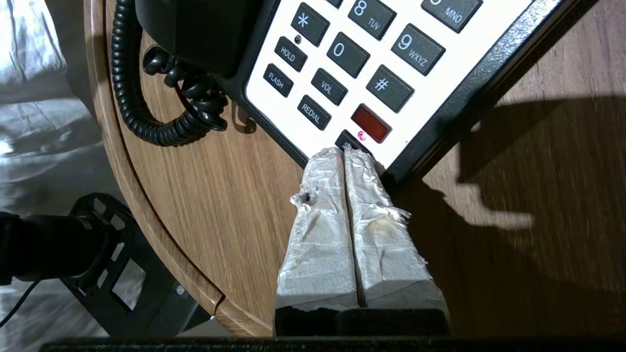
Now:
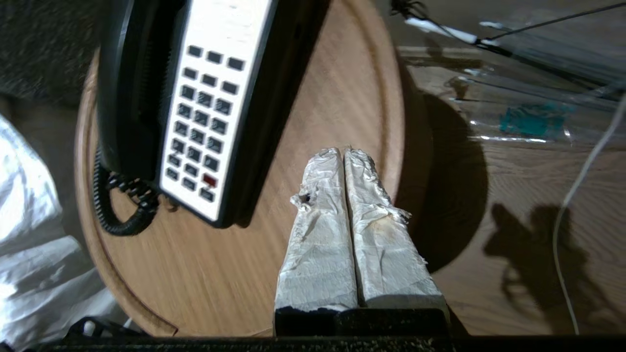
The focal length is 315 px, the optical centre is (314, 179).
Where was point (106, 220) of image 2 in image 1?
[132, 111]
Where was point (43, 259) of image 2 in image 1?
[43, 119]
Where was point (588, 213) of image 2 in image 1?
out of view
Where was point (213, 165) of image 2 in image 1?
[392, 94]
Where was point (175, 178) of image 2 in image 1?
[282, 90]
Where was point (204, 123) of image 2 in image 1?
out of view
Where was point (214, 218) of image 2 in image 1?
hidden
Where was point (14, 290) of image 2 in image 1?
[10, 149]
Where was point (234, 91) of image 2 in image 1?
out of view
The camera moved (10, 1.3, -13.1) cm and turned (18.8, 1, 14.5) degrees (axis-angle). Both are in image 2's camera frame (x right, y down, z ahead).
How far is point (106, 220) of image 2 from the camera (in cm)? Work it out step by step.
In image 1: (132, 111)
Lens distortion: small
With the camera's turn undone = (132, 111) rotated by (-18.8, -1, -14.5) degrees = (125, 264)
Parallax in y = 264 - 220 = 44 px
Pixels from centre = 264 - 179 = 85 px
Depth = (focal length · move down - pixels from centre · move ahead) / parallax = (315 · 1.3 - 85 · (-13.1)) / 44 = (409.5 - (-1113.5)) / 44 = 1523 / 44 = 34.6 cm
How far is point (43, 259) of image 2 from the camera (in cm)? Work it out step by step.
In image 1: (43, 119)
Lens distortion: small
With the camera's turn undone = (43, 119) rotated by (-18.8, -1, -14.5) degrees = (32, 296)
Parallax in y = 296 - 259 = 37 px
Pixels from centre = 296 - 179 = 117 px
Depth = (focal length · move down - pixels from centre · move ahead) / parallax = (315 · 1.3 - 117 · (-13.1)) / 37 = (409.5 - (-1532.7)) / 37 = 1942.2 / 37 = 52.5 cm
